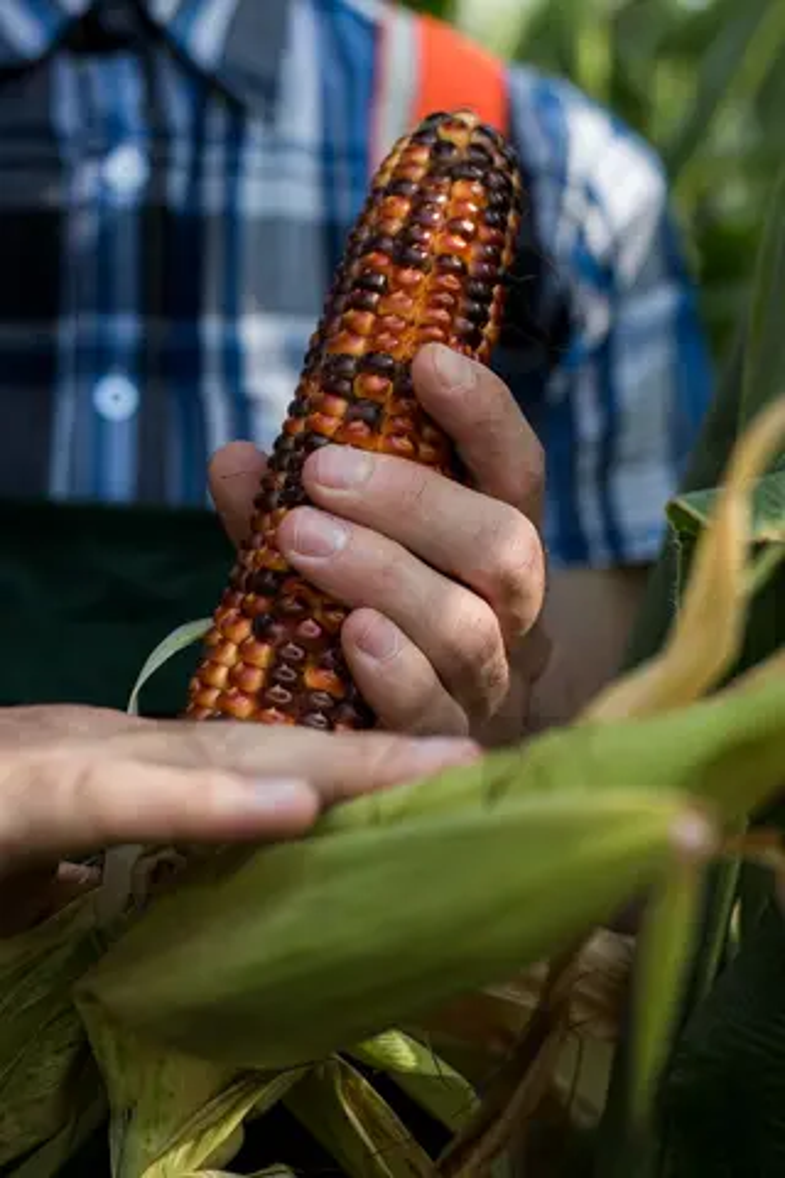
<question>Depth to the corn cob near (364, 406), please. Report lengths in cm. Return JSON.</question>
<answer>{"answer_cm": 62.4}</answer>
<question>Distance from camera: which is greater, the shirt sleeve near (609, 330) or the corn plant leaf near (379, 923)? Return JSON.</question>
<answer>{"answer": "shirt sleeve"}</answer>
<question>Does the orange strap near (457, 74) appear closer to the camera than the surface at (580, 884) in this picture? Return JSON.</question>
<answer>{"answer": false}</answer>
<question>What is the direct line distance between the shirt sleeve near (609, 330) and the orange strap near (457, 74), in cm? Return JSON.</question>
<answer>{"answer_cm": 12.4}</answer>
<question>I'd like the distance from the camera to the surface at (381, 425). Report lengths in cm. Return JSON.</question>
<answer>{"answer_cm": 62.5}</answer>
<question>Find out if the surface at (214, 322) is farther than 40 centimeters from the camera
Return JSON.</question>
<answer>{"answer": true}</answer>
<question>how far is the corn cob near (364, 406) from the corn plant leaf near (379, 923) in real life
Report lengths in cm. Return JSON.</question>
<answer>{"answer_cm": 19.6}</answer>
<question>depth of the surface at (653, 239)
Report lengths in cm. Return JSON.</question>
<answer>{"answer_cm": 104.1}</answer>
